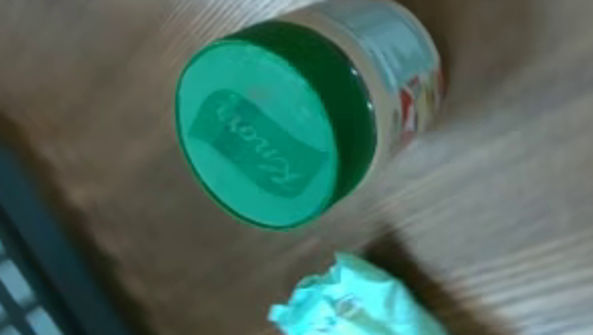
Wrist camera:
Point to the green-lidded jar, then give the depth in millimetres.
(283,122), 204 millimetres
